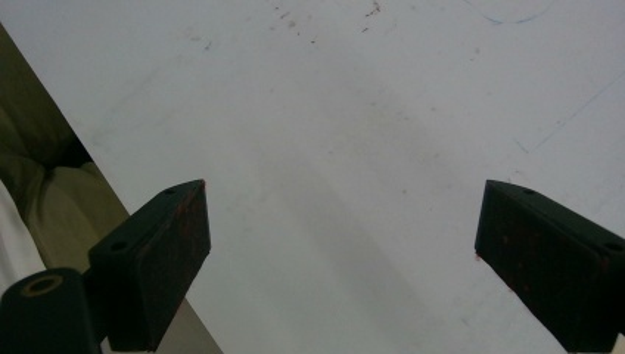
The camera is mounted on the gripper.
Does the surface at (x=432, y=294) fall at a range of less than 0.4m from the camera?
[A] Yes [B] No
A
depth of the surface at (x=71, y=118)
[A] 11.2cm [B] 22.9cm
B
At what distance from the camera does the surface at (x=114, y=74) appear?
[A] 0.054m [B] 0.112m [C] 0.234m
C
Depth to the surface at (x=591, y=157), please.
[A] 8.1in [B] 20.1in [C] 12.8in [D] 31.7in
A
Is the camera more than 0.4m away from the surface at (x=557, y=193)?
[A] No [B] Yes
A
